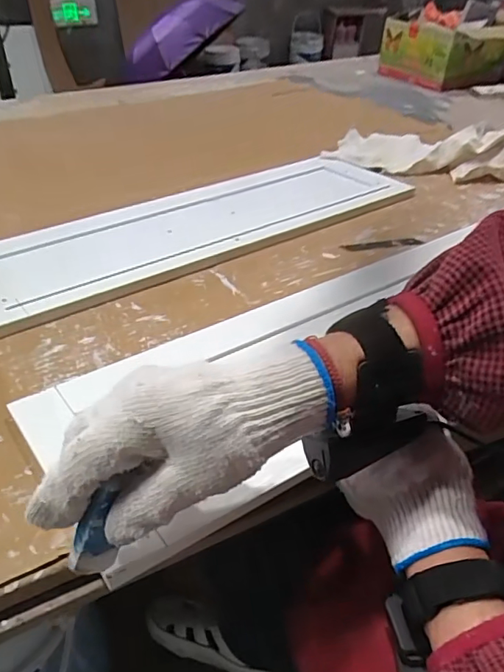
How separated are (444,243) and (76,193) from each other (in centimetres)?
85.8

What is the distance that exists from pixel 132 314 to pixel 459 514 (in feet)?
1.14

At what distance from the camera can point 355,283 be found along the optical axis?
21.88 inches

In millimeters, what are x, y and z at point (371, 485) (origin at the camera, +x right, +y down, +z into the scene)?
(75, 99, 324)

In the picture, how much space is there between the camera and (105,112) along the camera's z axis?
1.20 metres

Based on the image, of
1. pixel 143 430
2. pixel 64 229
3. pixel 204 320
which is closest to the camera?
pixel 143 430

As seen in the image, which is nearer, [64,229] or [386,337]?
[386,337]

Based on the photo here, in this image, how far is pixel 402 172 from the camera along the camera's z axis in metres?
0.85

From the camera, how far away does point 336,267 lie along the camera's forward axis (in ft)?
1.99

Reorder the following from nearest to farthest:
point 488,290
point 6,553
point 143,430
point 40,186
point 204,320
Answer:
point 143,430 < point 488,290 < point 6,553 < point 204,320 < point 40,186

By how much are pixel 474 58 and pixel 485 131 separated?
1.912 ft

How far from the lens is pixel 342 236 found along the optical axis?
68.5cm

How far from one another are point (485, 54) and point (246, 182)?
34.44 inches

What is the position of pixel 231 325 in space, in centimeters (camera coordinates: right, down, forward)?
(-2.2, -0.2, 48.5)

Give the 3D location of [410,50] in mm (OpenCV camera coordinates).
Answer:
(368, -653, 1435)

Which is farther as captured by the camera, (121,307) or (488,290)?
(121,307)

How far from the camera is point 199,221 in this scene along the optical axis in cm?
69.6

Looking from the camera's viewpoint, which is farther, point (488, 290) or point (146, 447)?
point (488, 290)

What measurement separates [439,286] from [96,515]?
20.2 cm

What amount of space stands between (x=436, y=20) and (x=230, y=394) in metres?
1.53

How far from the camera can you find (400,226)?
712 mm

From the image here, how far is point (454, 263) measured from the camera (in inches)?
10.54

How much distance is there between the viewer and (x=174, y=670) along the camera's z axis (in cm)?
81.6
